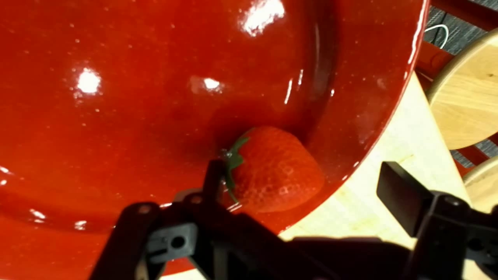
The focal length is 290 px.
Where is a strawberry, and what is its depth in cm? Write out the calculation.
Pixel: (275, 177)
Edge pixels: (239, 138), (296, 206)
Apparent span = sqrt((296 - 239)^2 + (206 - 138)^2) = 89 px
True span ≈ 4.6 cm
Depth = focal length * true span / apparent span = 290 * 4.6 / 89 = 15.0 cm
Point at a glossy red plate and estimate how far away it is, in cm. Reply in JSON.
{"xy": [141, 79], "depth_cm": 13.0}
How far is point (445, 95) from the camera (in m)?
0.624
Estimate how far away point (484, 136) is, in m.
0.753
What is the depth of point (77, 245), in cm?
16.8
